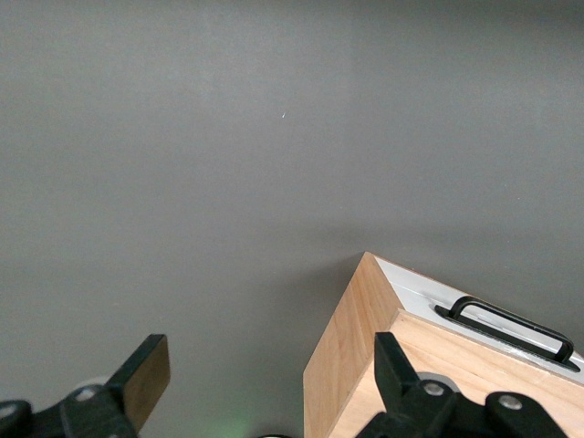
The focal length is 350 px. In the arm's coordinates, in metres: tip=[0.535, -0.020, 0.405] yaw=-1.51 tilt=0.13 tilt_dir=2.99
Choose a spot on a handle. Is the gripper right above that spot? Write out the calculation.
Handle: pixel (527, 325)
Where the gripper would land: (295, 207)
Gap right in the picture ≈ 0.293 m
Gap up in the picture ≈ -0.130 m
Picture right, in the arm's axes = (cos(yaw), sin(yaw)) = (cos(-1.51), sin(-1.51)) = (0.061, -0.998)
Picture up, in the arm's axes = (-sin(yaw), cos(yaw)) = (0.998, 0.061)
Move = gap right × picture right + gap up × picture up = 0.293 × (0.061, -0.998) + (-0.130) × (0.998, 0.061) = (-0.112, -0.300) m
New position = tip + move = (0.535, -0.020) + (-0.112, -0.300) = (0.423, -0.320) m
Length of the move = √((-0.112)² + (-0.300)²) = 0.320 m
Lined up (within 0.02 m)? 0.320 ≥ 0.02, so no
